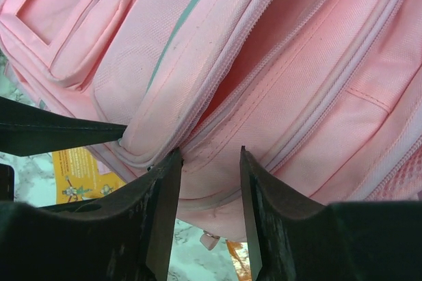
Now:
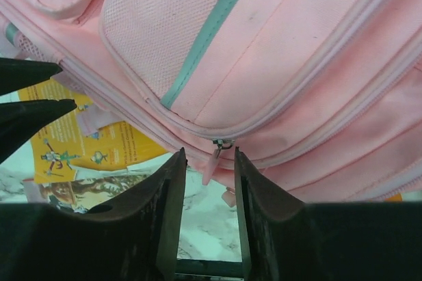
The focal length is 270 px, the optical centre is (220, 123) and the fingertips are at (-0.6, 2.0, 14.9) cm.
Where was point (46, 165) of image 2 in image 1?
[65, 198]
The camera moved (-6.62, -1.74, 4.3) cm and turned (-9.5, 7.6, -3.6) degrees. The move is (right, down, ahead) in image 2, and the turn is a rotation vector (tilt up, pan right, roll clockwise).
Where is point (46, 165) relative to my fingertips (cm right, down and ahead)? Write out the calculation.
Match in image 1: (65, 198)
Lens distortion: small
Corrected for the turn = (65, 198) rotated by (9.5, -7.6, 3.6) degrees = (16, 145)
Shift in x = 16 - 46 = -30 px
Pixels from centre = 16 - 220 = -204 px
Depth = (focal length * move right - pixels from centre * move ahead) / shift = (270 * (-6.62) - (-204) * 4.3) / (-30) = (-1787.4 - (-877.2)) / (-30) = -910.2 / (-30) = 30.3 cm
Right of the camera ~ -19.8 cm
Down from the camera ~ 4.8 cm
Offset = (right, down, depth) - fingertips = (-19.8, 4.8, 30.3) - (-0.6, 2.0, 14.9) = (-19.2, 2.8, 15.4) cm
Between the fingers? no
